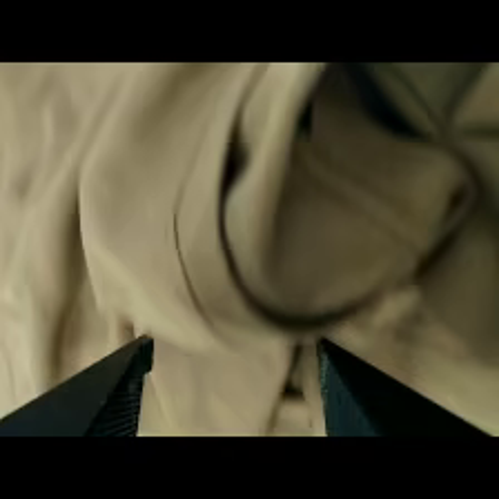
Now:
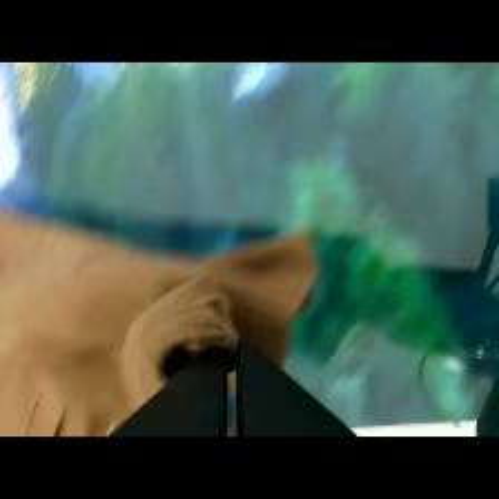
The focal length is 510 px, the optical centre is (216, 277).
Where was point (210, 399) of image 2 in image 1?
on the gripper
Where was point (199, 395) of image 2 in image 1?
on the gripper
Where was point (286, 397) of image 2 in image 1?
on the gripper
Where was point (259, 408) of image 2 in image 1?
on the gripper
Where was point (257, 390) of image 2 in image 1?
on the gripper
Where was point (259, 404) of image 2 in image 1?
on the gripper
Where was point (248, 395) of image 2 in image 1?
on the gripper
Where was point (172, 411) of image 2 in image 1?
on the gripper
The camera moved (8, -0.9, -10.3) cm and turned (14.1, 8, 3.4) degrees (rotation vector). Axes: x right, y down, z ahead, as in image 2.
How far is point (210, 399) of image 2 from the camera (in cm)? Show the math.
Match in image 1: it moves with the camera, so can't triangulate
Depth by eye: about 13.8 cm
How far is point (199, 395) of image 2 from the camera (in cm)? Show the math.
Match in image 1: it moves with the camera, so can't triangulate
Depth by eye: about 14.0 cm
